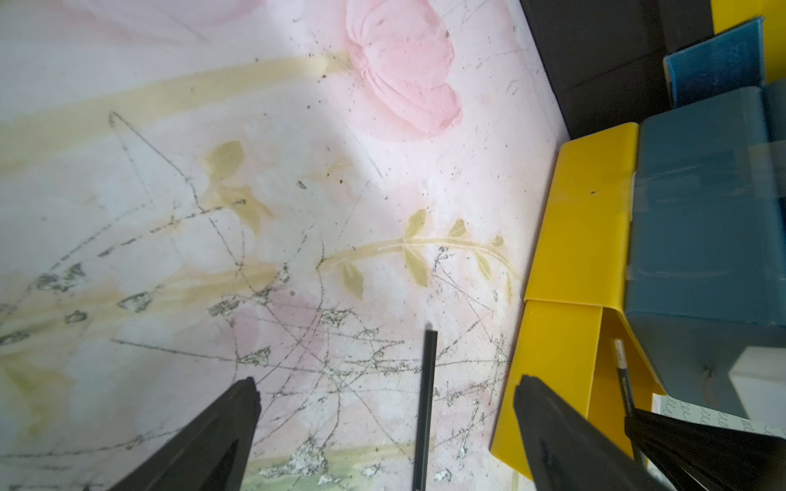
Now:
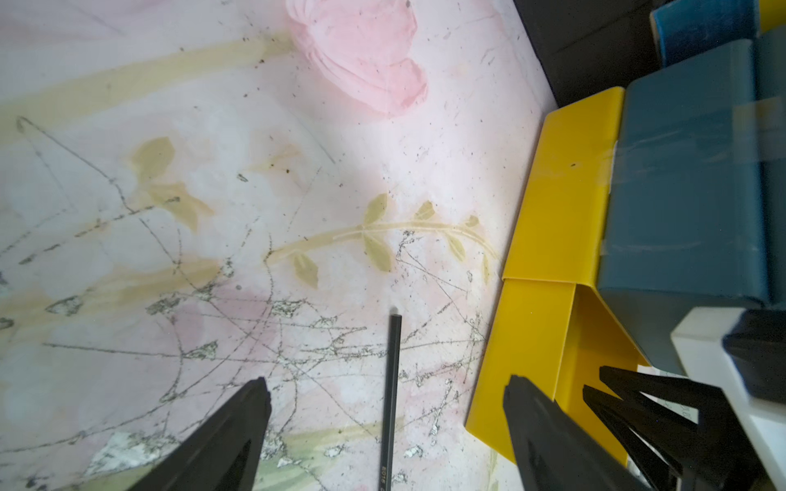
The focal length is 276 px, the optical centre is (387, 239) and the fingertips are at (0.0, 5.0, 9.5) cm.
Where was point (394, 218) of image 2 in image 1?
[431, 234]
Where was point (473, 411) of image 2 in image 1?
[498, 434]
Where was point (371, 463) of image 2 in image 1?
[404, 485]
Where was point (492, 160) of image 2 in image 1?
[515, 184]
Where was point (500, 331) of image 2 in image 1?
[523, 352]
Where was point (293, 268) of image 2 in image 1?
[341, 277]
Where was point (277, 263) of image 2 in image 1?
[328, 271]
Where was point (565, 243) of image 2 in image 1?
[590, 267]
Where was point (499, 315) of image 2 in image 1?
[522, 336]
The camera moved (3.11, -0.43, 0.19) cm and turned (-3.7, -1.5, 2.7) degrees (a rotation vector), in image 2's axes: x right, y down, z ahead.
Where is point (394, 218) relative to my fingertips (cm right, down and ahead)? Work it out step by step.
Same point in image 1: (431, 234)
Lens distortion: small
With the camera's turn undone = (431, 234) rotated by (3.7, 1.5, -2.7) degrees = (438, 214)
Parallax in x = 438 - 394 = 44 px
Pixels from centre = 438 - 387 = 51 px
Depth = (focal length * move right - pixels from centre * move ahead) / parallax = (276 * 3.11 - 51 * 0.19) / 44 = (858.36 - 9.69) / 44 = 848.67 / 44 = 19.3 cm
Right of the camera ≈ 0.5 cm
Down from the camera ≈ -1.3 cm
Offset = (right, down, depth) - fingertips = (0.5, -1.3, 19.3) - (0.0, 5.0, 9.5) = (0.5, -6.3, 9.8) cm
Between the fingers? no
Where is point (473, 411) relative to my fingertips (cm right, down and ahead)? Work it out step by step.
Same point in image 1: (498, 434)
Lens distortion: small
With the camera's turn undone = (498, 434) rotated by (3.7, 1.5, -2.7) degrees = (510, 405)
Parallax in x = 510 - 473 = 37 px
Pixels from centre = 510 - 387 = 123 px
Depth = (focal length * move right - pixels from centre * move ahead) / parallax = (276 * 3.11 - 123 * 0.19) / 37 = (858.36 - 23.37) / 37 = 834.99 / 37 = 22.6 cm
Right of the camera ≈ 7.1 cm
Down from the camera ≈ 13.3 cm
Offset = (right, down, depth) - fingertips = (7.1, 13.3, 22.6) - (0.0, 5.0, 9.5) = (7.1, 8.3, 13.1) cm
Between the fingers? no
